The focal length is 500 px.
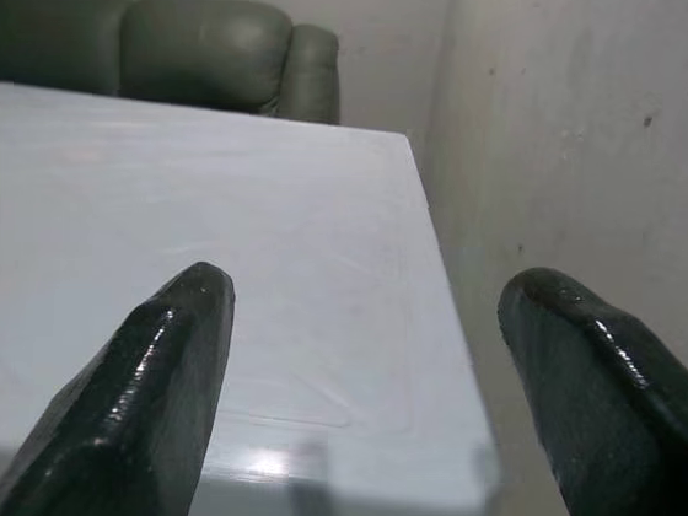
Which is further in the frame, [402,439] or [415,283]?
[415,283]

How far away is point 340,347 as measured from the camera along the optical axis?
0.27 m

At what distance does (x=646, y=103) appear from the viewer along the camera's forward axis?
0.43 m

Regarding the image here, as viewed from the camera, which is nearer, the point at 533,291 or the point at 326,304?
the point at 533,291

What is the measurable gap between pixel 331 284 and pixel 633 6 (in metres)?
0.41

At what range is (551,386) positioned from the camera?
84mm

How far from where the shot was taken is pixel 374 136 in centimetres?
84.7

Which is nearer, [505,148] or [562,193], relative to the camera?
[562,193]

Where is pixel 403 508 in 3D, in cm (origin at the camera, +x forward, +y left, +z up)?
(18.2, -2.1, -9.0)

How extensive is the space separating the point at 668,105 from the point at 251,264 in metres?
0.35

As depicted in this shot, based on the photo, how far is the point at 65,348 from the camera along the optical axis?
238mm

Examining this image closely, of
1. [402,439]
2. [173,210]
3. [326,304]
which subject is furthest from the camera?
[173,210]

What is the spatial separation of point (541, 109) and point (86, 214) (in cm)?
59.2

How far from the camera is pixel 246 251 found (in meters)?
0.37

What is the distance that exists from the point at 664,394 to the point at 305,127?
842 mm

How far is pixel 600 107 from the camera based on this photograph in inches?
20.54

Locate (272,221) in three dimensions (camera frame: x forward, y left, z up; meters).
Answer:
(0.436, 0.063, 0.031)

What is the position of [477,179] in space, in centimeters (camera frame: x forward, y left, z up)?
(102.1, -26.7, 15.7)

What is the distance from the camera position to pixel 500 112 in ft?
3.06

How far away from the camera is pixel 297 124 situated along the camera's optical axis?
0.88m

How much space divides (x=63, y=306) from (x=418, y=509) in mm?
212

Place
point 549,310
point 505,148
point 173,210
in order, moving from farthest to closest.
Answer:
point 505,148 > point 173,210 > point 549,310

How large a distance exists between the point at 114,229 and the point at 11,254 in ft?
0.25
